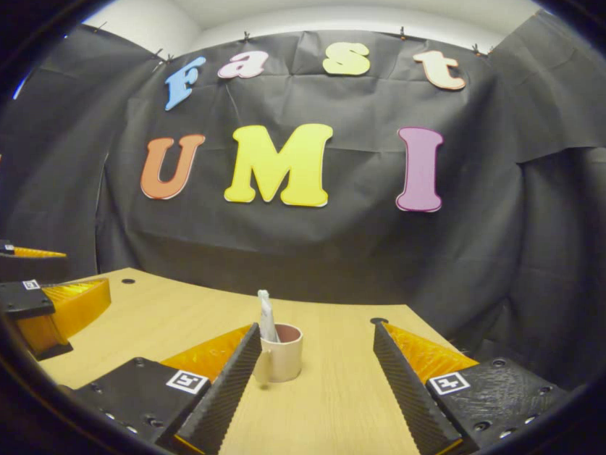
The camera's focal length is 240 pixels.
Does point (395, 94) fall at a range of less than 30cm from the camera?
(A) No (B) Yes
(A) No
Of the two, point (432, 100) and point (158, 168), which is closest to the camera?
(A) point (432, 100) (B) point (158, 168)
(A) point (432, 100)
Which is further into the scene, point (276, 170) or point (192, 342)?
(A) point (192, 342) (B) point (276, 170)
(B) point (276, 170)
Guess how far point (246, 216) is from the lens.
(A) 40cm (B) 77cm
(B) 77cm
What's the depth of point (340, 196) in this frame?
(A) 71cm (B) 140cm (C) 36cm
(A) 71cm
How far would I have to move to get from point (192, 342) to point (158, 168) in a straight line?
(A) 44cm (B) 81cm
(B) 81cm
